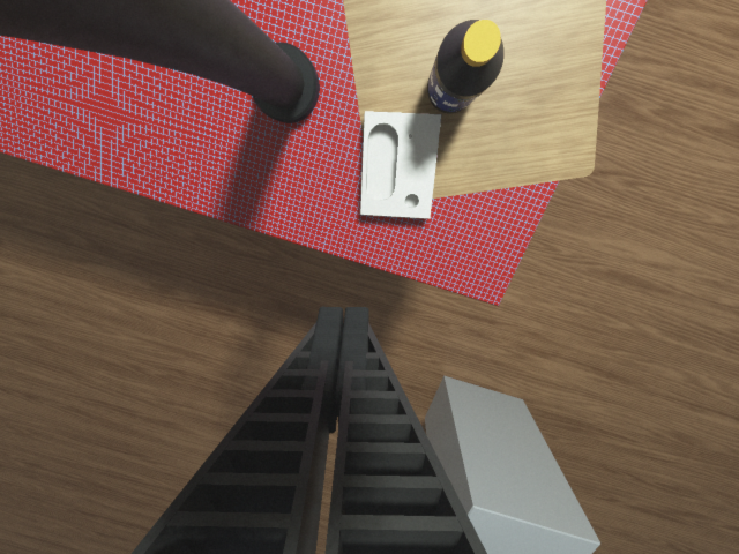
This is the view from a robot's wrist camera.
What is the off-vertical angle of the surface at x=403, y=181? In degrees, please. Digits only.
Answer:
90
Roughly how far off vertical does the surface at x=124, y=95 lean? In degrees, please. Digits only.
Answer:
90
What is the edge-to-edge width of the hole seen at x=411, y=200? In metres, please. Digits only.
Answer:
0.020
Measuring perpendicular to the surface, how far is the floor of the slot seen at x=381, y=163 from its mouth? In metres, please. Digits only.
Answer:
0.017
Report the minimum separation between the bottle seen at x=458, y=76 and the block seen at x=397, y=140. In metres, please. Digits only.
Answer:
0.007
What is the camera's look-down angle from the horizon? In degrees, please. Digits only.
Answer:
70
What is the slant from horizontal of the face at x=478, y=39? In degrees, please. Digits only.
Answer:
0
